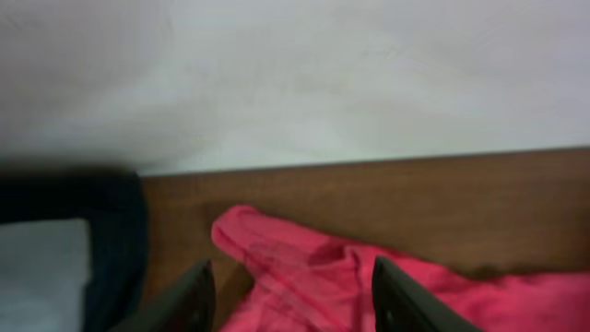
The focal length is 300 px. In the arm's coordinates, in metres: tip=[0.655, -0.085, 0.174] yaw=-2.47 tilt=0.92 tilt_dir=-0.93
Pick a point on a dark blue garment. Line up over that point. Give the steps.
Dark blue garment: at (97, 198)
Spot straight below the gripper: (285, 298)
Offset right in the picture ≈ -0.153 m
Offset up in the picture ≈ 0.071 m
Picture right, in the arm's axes = (cos(yaw), sin(yaw)) = (cos(-2.47), sin(-2.47)) = (-0.783, -0.622)
Picture up, in the arm's axes = (-sin(yaw), cos(yaw)) = (0.622, -0.783)
Move = offset right * picture right + offset up * picture up = -0.153 * (-0.783, -0.622) + 0.071 * (0.622, -0.783) = (0.164, 0.040) m
Goal = tip + move = (0.655, -0.085) + (0.164, 0.040) = (0.819, -0.045) m
Distance to move = sqrt(0.164^2 + 0.040^2) = 0.169 m
Already lined up (within 0.02 m)? 0.169 >= 0.02, so no
